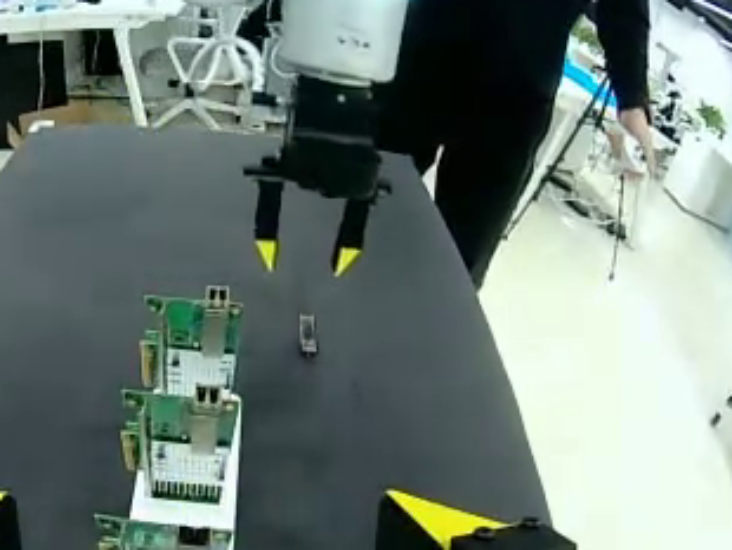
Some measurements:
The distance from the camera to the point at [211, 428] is 254 millimeters.
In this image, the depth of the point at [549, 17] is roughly 845 millimeters.
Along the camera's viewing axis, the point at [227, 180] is 688 millimeters out.
